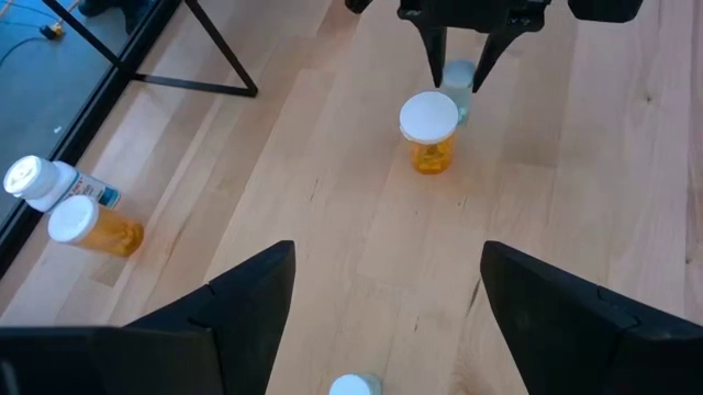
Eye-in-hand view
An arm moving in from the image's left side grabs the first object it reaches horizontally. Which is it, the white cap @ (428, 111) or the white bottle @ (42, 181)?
the white bottle
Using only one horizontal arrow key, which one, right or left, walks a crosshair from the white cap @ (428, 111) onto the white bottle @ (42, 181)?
left
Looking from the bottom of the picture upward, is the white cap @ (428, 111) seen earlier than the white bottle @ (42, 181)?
no
